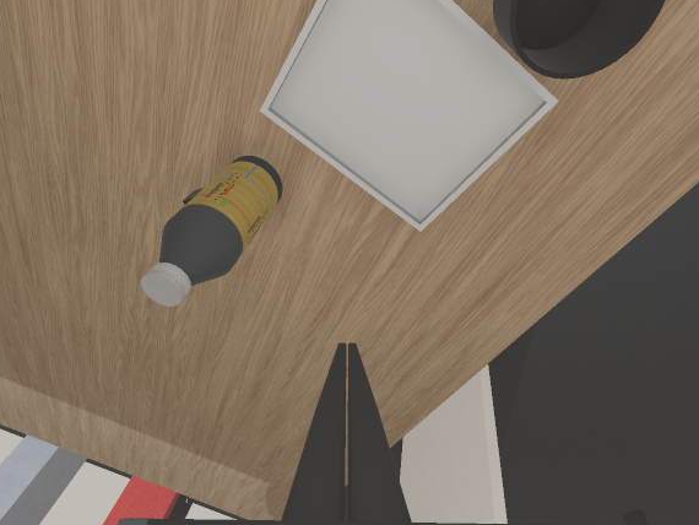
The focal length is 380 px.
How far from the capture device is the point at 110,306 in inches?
22.64

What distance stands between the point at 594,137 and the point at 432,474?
172.7cm

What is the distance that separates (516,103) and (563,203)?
4.13 inches

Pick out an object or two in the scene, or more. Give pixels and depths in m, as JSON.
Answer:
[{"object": "mug", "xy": [575, 20], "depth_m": 0.276}, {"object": "tray", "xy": [402, 92], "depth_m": 0.324}, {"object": "bottle", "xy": [213, 229], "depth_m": 0.291}]

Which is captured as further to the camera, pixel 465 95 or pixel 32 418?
pixel 32 418

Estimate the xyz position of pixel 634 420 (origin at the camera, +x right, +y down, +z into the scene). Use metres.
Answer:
(1.385, 0.766, 1.885)

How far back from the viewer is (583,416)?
1.94 m

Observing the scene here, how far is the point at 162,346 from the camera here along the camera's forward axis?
61.3cm

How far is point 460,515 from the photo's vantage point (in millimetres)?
1393

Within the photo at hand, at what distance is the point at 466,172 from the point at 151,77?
304 mm

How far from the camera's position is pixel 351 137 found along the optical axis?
354 millimetres

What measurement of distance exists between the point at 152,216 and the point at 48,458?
193.7 centimetres

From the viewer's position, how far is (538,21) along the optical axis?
280 millimetres

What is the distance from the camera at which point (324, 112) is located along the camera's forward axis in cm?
34.5

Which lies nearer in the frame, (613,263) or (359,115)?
(359,115)

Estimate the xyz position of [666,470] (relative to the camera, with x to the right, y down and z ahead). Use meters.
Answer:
(1.693, 1.111, 2.069)

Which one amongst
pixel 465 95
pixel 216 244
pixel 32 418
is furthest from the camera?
pixel 32 418

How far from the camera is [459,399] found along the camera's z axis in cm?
176.0
